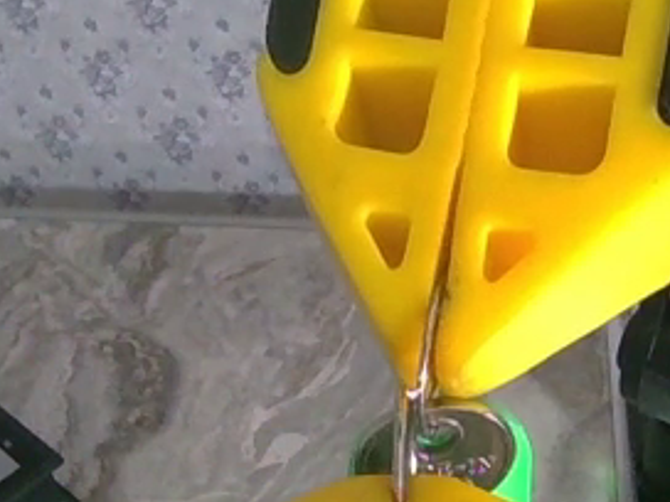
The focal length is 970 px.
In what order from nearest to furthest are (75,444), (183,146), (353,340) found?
(75,444) → (353,340) → (183,146)

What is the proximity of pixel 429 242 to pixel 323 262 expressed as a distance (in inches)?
26.02

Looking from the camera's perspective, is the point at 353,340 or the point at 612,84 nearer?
the point at 612,84

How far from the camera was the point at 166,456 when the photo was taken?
620 mm

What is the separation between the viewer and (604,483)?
0.571 metres

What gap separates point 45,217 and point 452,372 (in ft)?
2.594

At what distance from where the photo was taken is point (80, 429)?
64.7 cm

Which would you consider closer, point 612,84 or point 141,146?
point 612,84

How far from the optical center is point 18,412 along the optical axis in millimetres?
665

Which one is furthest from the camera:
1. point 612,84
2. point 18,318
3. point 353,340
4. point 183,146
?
point 183,146

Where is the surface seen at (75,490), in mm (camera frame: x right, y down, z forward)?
(-157, 144, 605)

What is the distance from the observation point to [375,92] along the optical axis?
111 millimetres

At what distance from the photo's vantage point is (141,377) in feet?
2.229

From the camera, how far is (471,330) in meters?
0.100

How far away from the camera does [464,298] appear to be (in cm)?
10.1

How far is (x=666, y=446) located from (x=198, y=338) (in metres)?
0.340

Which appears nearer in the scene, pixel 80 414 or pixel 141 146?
pixel 80 414

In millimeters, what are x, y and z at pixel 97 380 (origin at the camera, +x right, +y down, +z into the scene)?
(-162, 88, 681)

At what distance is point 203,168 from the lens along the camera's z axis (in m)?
0.890

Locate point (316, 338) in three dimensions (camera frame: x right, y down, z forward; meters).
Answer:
(-0.012, 0.061, 0.695)

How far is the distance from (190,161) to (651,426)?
0.512 meters

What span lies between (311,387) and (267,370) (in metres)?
0.036
